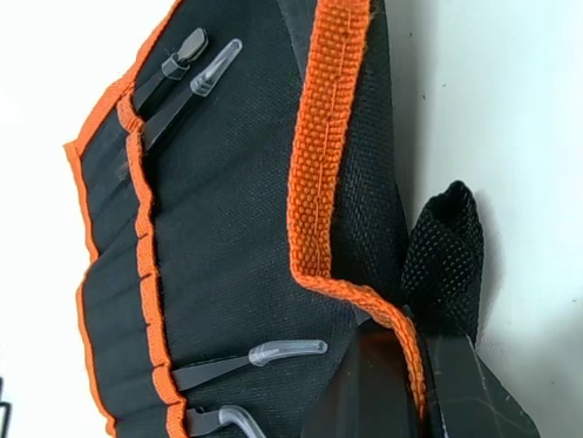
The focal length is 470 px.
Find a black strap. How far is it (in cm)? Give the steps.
Position in the image: (446, 261)
Edge pixels: (408, 254), (482, 261)
Size in the image = sqrt((482 - 408)^2 + (261 - 254)^2) = 74 px
Actual size: about 1.4 cm
Depth = focal length * actual size / size in the image = 470 * 1.4 / 74 = 8.9 cm
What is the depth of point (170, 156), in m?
0.178
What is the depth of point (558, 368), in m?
0.085
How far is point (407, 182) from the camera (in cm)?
10.7
